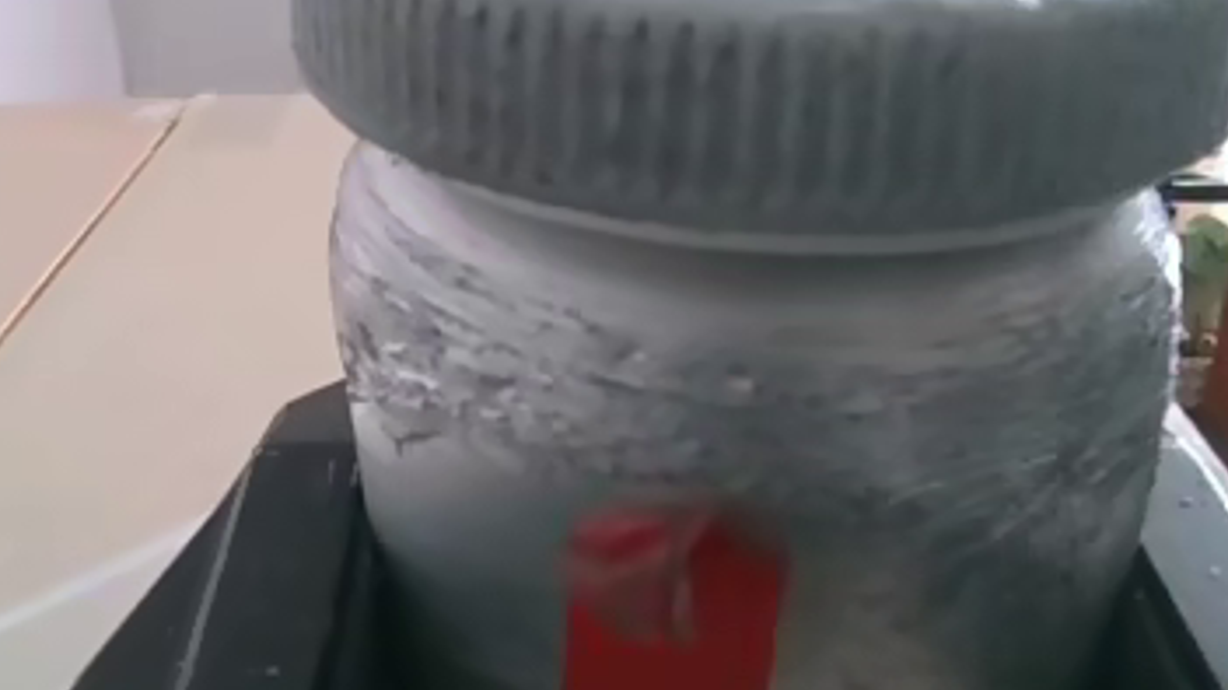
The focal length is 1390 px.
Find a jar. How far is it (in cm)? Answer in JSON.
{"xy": [641, 618], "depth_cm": 6.0}
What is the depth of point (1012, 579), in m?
0.063
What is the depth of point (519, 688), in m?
0.068
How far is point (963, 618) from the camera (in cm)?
6.3
